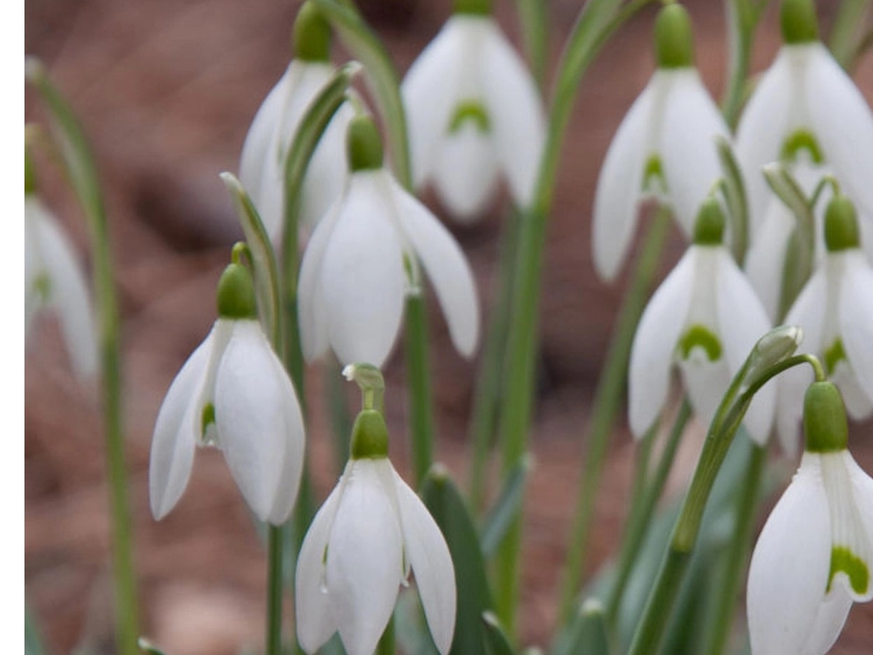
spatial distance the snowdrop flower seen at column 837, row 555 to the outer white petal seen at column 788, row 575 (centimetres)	0.7
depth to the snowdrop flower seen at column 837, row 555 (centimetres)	20.1
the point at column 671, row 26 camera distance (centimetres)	24.5
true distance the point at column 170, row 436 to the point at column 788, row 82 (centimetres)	8.3
